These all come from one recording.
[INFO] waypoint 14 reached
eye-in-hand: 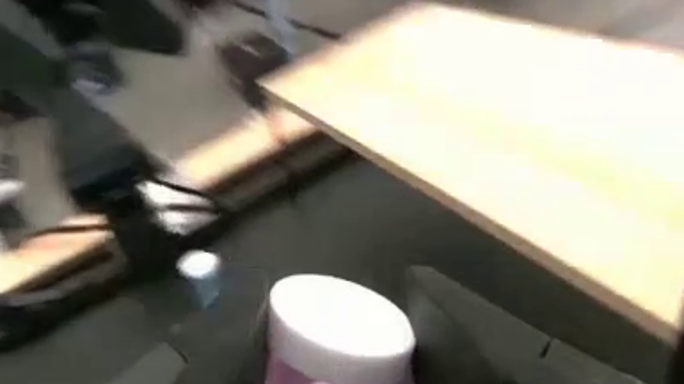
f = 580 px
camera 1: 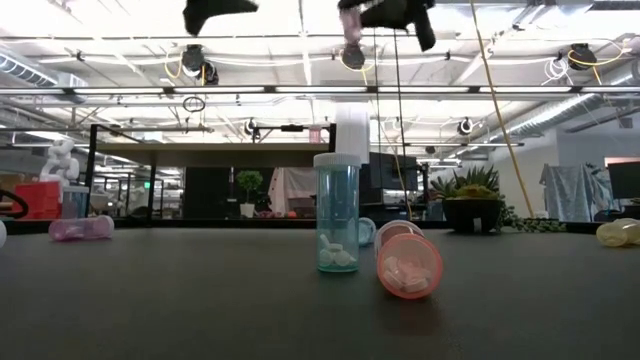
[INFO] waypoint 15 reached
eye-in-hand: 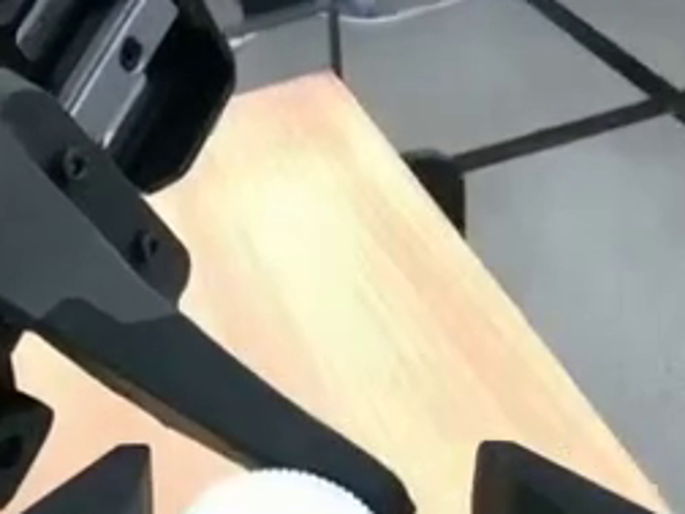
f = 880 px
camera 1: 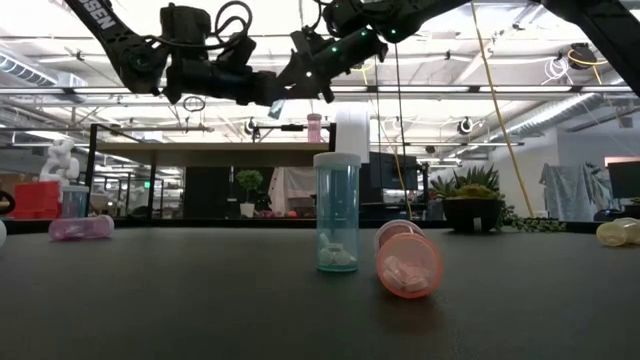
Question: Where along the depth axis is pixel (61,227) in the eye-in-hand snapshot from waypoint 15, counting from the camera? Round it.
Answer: 12 cm

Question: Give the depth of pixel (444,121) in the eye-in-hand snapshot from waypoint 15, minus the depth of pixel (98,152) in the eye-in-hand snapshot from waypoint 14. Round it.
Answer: 162 cm

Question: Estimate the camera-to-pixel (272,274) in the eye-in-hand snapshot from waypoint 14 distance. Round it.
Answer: 54 cm

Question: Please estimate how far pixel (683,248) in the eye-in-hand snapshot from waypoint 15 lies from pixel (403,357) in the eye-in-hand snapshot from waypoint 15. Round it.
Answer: 161 cm

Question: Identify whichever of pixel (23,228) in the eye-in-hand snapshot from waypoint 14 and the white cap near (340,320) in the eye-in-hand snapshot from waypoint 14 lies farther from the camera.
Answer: Pixel (23,228) in the eye-in-hand snapshot from waypoint 14

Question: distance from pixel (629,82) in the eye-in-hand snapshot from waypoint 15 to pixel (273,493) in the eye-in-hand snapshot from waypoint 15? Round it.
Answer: 225 cm

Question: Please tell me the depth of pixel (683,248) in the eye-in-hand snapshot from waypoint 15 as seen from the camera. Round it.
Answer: 177 cm

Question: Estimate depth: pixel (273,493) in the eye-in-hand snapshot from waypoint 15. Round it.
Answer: 10 cm

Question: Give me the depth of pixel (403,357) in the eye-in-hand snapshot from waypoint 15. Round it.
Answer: 28 cm

